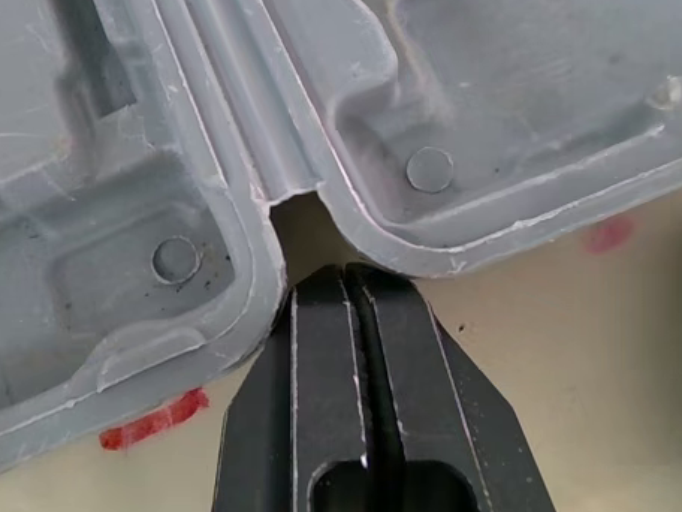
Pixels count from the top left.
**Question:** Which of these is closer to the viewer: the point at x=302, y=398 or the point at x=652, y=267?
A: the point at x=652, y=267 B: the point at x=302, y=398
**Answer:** B

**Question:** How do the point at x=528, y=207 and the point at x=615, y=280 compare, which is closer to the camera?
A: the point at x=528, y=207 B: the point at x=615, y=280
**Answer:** A

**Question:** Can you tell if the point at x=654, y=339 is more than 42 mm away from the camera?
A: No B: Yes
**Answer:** B

